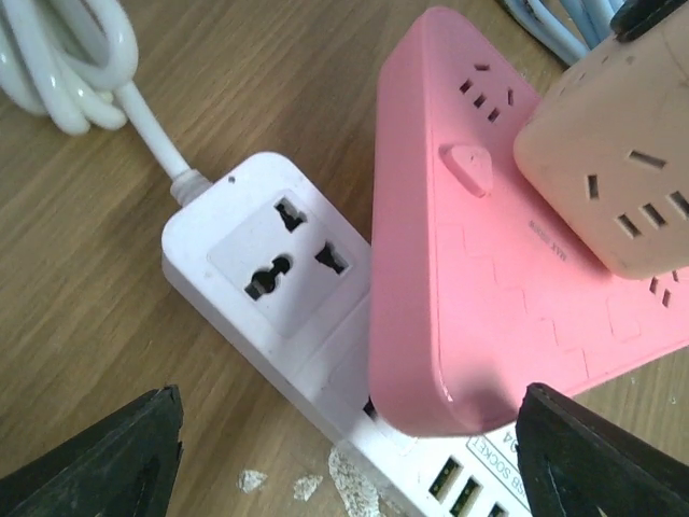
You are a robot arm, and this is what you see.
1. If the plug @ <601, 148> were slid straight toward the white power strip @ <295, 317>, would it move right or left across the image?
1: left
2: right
1: left
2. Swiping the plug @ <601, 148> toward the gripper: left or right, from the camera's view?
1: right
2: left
2: left
